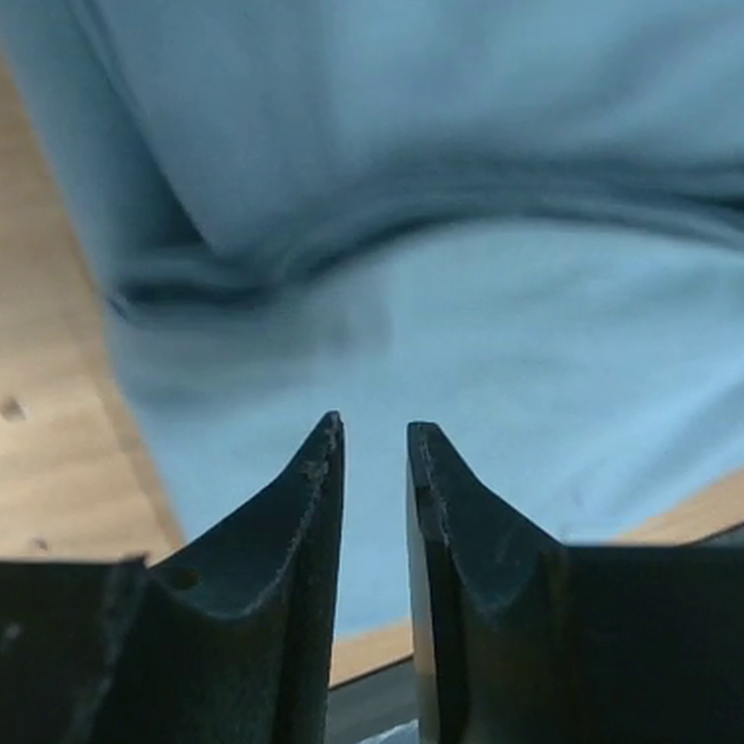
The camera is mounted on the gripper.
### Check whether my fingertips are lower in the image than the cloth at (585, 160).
Yes.

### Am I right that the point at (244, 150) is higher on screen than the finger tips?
Yes.

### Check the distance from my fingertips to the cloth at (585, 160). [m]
About 0.066 m straight-line.

